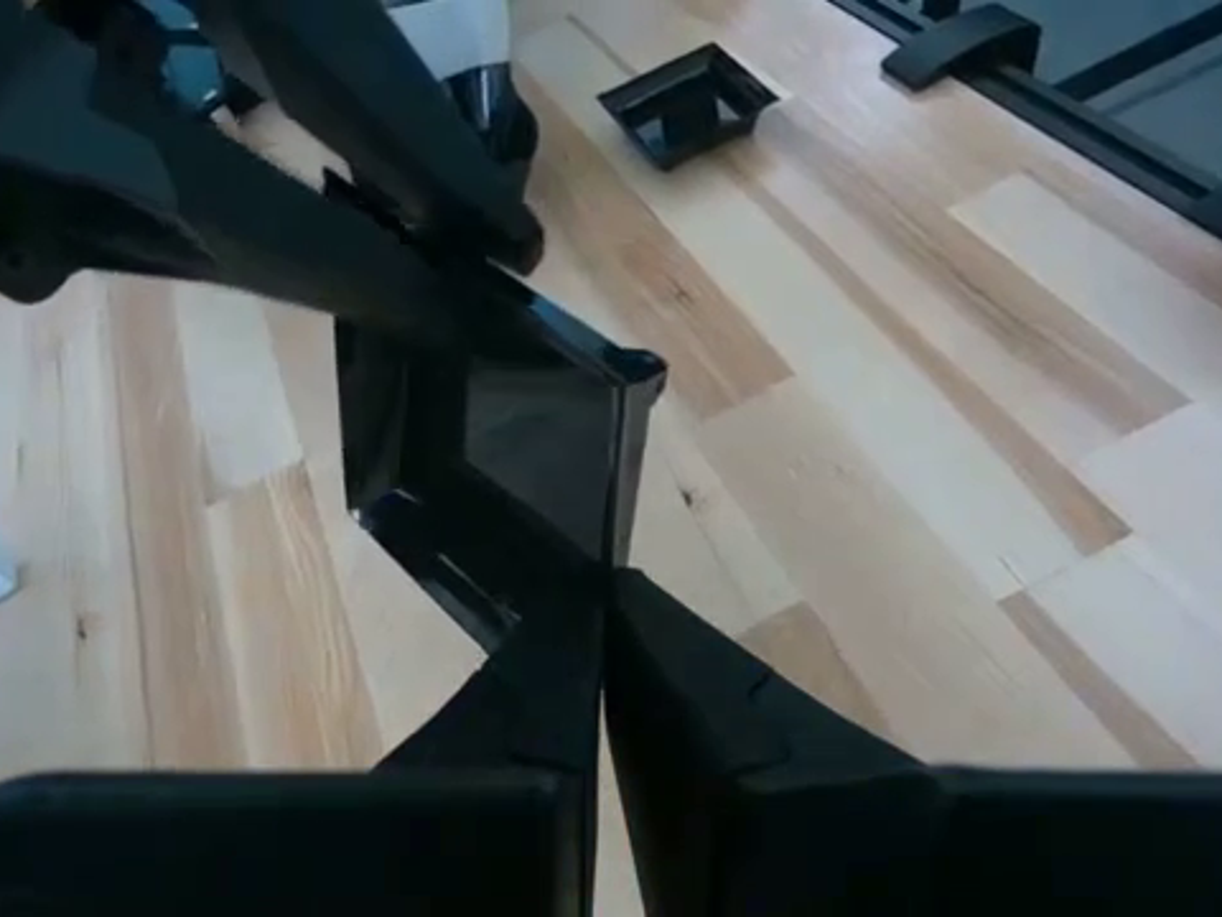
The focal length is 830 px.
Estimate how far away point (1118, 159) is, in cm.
30.3
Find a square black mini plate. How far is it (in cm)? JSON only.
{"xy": [688, 105], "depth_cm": 38.1}
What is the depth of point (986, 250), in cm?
29.7
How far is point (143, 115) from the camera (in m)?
0.096
